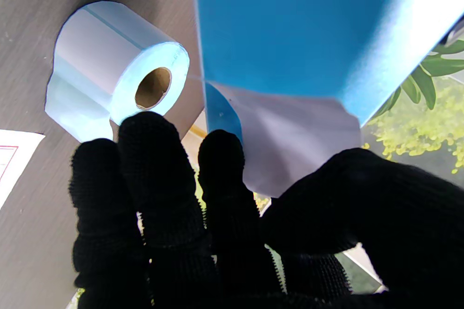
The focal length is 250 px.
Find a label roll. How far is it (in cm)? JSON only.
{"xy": [117, 69], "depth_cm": 17.6}
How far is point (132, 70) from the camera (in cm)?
18.2
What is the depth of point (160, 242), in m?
0.083
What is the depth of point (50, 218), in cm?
32.1
